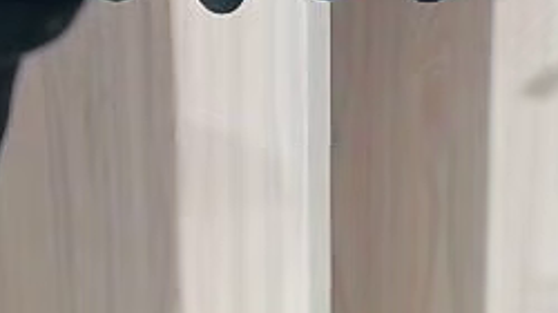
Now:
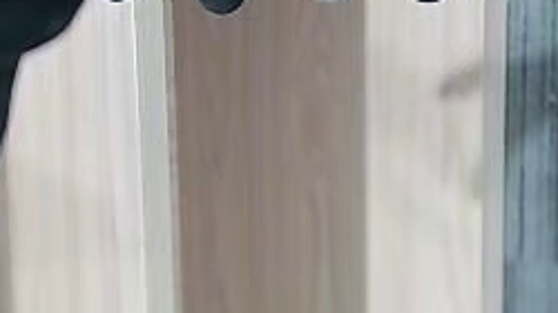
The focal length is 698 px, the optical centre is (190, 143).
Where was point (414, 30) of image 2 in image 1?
[546, 5]
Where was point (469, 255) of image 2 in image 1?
out of view
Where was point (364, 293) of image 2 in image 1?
[484, 270]
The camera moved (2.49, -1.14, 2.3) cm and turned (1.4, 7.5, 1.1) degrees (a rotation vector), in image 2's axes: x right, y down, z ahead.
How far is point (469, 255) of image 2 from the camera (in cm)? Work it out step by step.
In image 1: out of view, so can't triangulate
Estimated depth ≈ 60.2 cm
